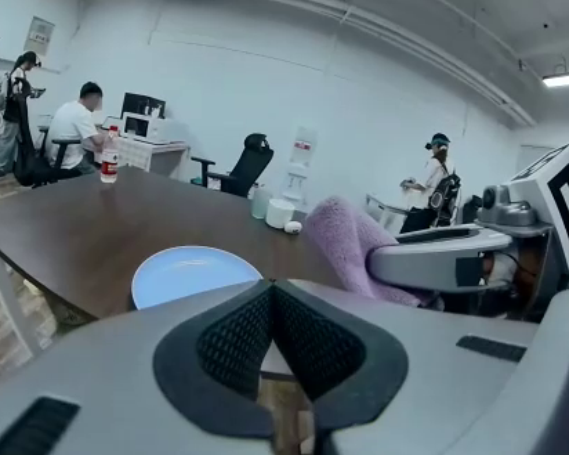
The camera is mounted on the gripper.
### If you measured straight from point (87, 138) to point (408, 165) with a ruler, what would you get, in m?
That's roughly 4.081m.

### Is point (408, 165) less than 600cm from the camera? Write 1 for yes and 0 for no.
1

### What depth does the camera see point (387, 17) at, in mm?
About 1790mm.

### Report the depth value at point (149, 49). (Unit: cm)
208.6cm or so.

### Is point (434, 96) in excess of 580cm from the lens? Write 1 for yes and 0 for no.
0

